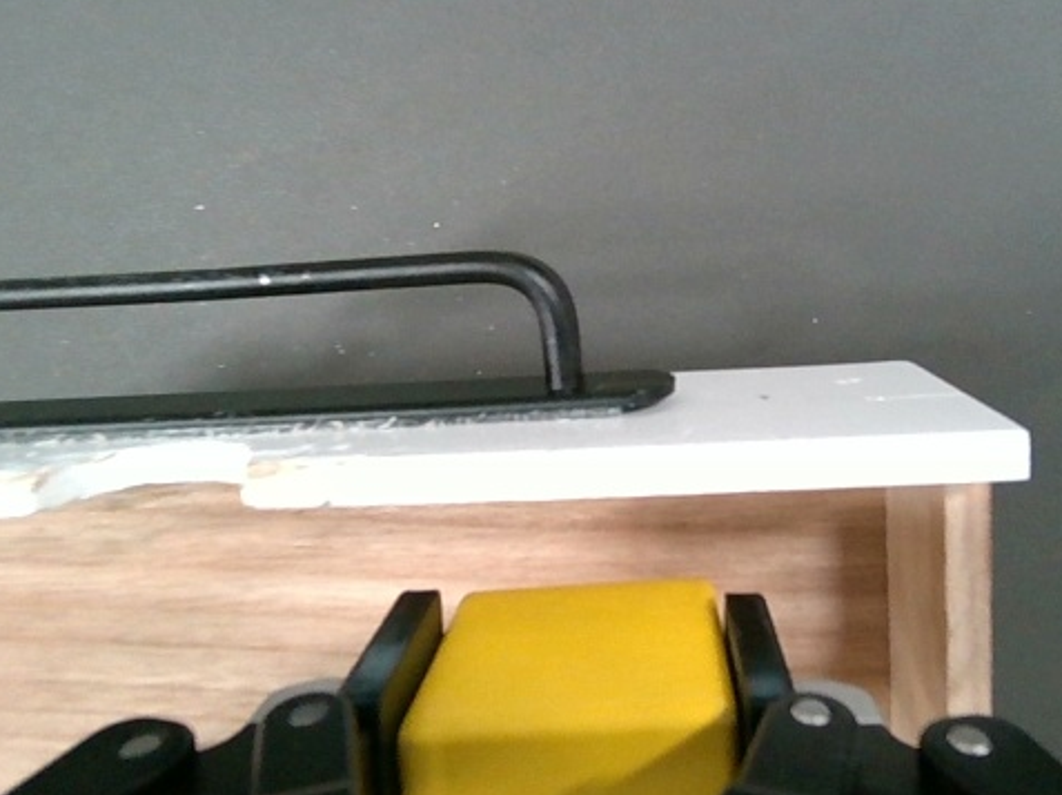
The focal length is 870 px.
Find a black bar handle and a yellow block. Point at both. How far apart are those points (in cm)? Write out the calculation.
Black bar handle: at (528, 275), depth ≈ 18.0 cm
Yellow block: at (566, 742), depth ≈ 11.9 cm
Offset in the image plane ≈ 7.1 cm
Depth offset = 18.0 − 11.9 = 6.1 cm
Total distance = √(offset in the image plane² + depth offset²) = √(7.1² + 6.1²) = 9.4 cm
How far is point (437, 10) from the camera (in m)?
0.32
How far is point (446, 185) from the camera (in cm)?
32.5
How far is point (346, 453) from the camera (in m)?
0.16
